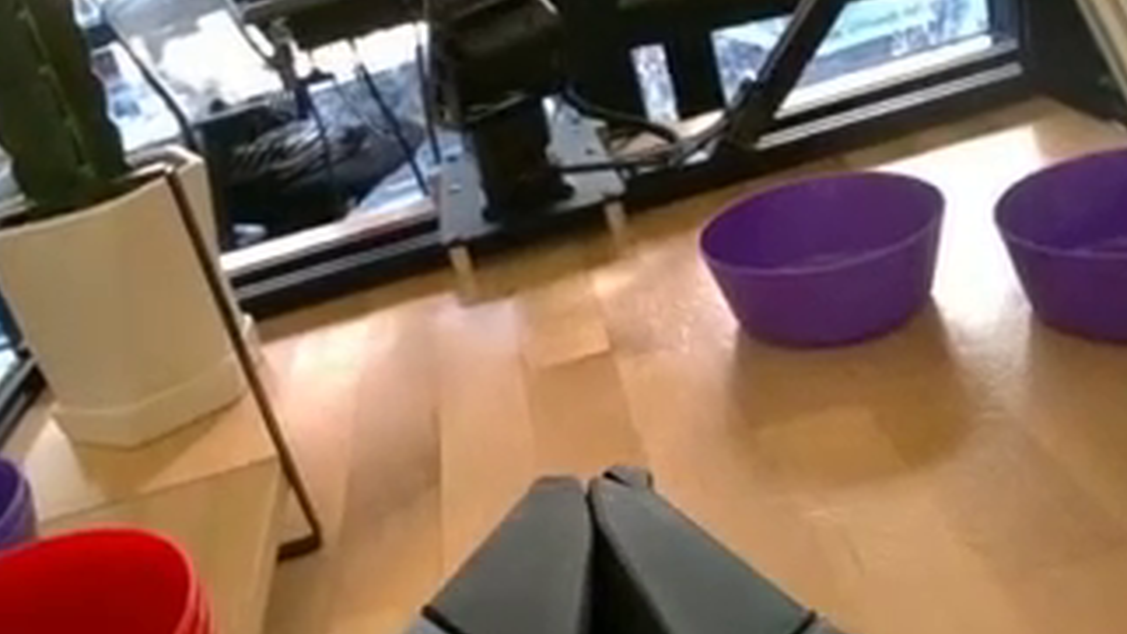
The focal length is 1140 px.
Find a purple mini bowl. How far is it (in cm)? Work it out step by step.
Location: (834, 222)
Endpoints: (705, 259), (936, 259)
Apparent size = 936 - 705 = 231 px
True size ≈ 11.3 cm
Distance = focal length * true size / apparent size = 1140 * 11.3 / 231 = 55.8 cm
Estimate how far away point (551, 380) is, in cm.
58.7
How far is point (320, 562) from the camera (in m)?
0.49
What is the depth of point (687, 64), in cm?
128.8
